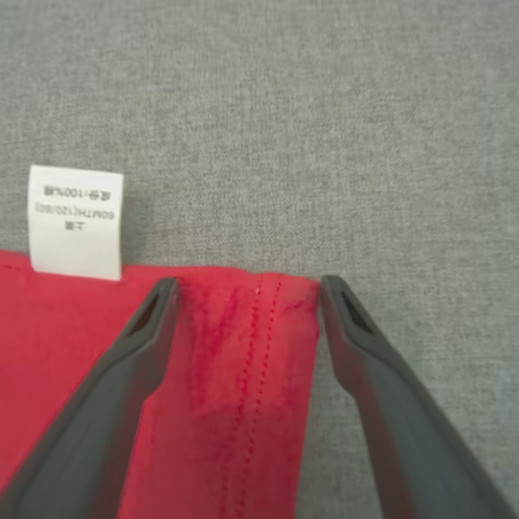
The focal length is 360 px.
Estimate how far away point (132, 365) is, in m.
0.07
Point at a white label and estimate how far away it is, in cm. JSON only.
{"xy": [76, 195], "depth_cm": 9.7}
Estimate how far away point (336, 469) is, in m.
0.10
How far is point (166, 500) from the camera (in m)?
0.10
